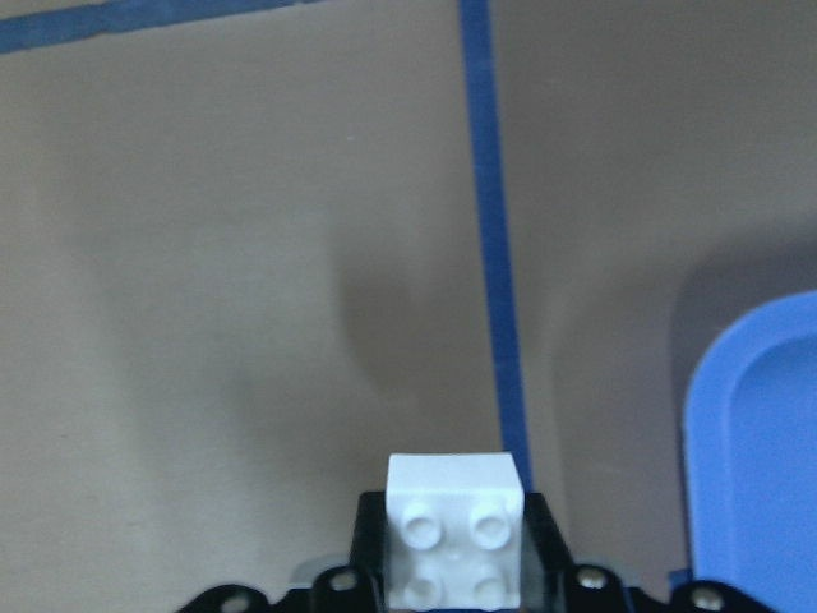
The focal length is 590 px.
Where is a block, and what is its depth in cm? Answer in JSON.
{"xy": [452, 505], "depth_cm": 13.2}
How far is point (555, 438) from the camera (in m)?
0.23
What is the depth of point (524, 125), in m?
0.20
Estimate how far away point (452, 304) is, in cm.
21.6
